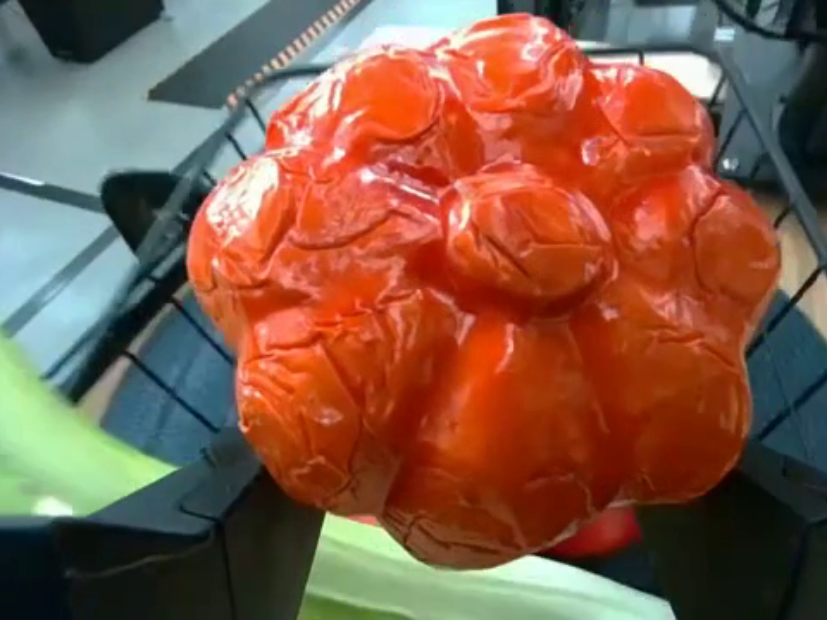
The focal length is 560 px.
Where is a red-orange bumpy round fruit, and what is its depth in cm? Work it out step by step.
Position in the image: (481, 295)
Edge pixels: (241, 427), (712, 174)
Size in the image = sqrt((712 - 241)**2 + (427 - 174)**2) = 535 px
True size ~ 7.0 cm
Depth = focal length * true size / size in the image = 560 * 7.0 / 535 = 7.3 cm
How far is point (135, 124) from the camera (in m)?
2.27
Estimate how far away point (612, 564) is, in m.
0.23
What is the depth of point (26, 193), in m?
2.03
